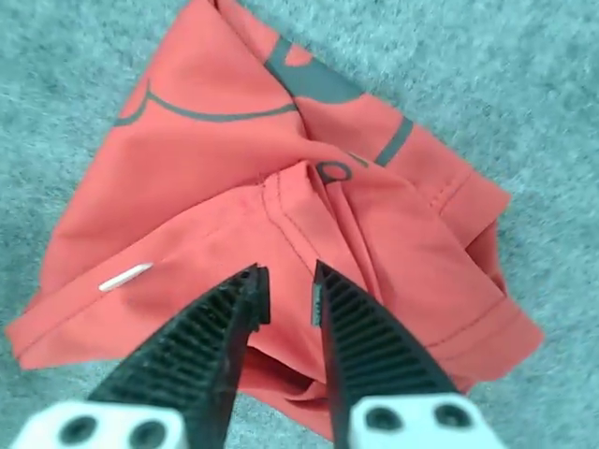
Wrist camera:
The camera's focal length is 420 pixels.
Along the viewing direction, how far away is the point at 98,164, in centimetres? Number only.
14.6

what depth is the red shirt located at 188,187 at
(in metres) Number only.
0.146

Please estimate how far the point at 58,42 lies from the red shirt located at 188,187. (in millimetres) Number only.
68

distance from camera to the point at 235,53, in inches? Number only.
5.2

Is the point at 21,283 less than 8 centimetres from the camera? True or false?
False.

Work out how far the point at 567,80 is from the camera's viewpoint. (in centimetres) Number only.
14.6

